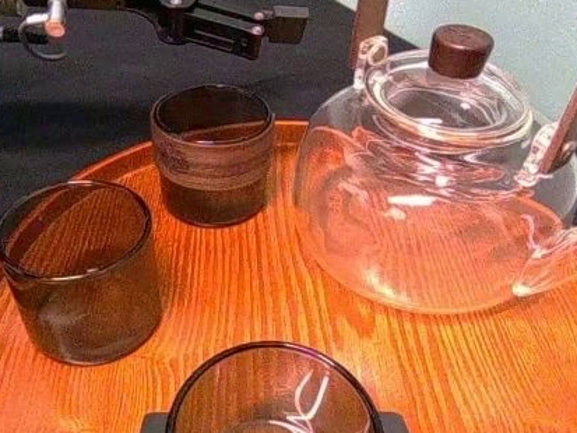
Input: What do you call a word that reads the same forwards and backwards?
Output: A palindrome
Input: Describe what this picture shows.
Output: A clear glass teapot with a dark wooden knob sits with dark-tinted glass cups on an orange-brown wood-grain tray, with part of a black mechanical device at the top left.
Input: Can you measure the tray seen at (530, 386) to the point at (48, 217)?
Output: 9.4 inches.
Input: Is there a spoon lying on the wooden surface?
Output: No, there isn't.
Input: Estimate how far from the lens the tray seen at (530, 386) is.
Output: 10.0 inches.
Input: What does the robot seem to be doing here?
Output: It seems to be working with a tea set, perhaps getting ready to handle a cup.
